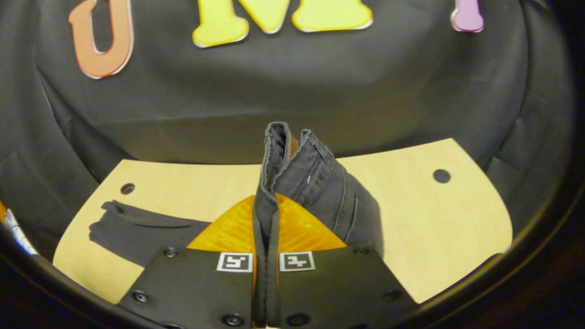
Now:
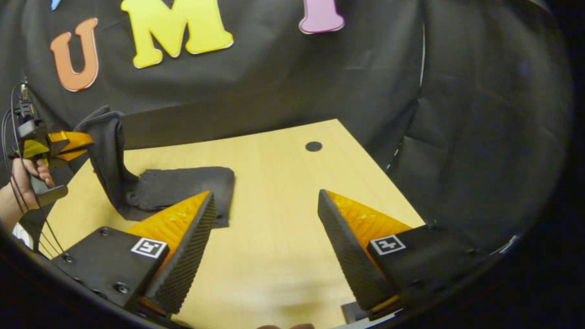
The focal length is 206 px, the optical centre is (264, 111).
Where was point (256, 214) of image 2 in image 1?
hidden
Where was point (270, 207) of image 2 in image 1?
hidden
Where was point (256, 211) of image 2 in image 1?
hidden
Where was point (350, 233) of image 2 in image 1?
on the gripper
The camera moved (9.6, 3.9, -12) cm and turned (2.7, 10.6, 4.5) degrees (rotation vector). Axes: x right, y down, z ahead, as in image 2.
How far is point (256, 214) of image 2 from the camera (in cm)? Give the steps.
Match in image 1: hidden, so can't triangulate
Depth ≈ 39.2 cm
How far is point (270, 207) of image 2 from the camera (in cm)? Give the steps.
Match in image 1: hidden, so can't triangulate
Depth ≈ 40.9 cm
